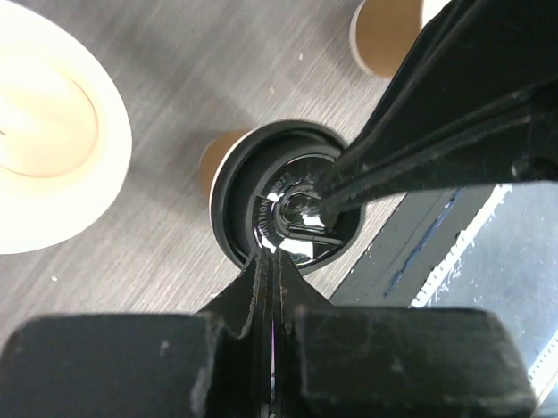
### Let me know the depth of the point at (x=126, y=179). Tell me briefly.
The point at (x=126, y=179) sits about 24.0 centimetres away.

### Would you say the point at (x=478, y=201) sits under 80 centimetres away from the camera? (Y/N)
Y

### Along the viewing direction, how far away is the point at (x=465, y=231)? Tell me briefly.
The camera is 40.5 centimetres from the point at (x=465, y=231).

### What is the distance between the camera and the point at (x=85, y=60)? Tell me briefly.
About 12.6 centimetres from the camera.

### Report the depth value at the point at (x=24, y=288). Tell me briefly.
The point at (x=24, y=288) sits about 23.1 centimetres away.

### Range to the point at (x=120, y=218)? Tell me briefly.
24.5 centimetres or so.

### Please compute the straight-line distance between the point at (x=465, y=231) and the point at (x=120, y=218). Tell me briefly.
Roughly 36.6 centimetres in a straight line.

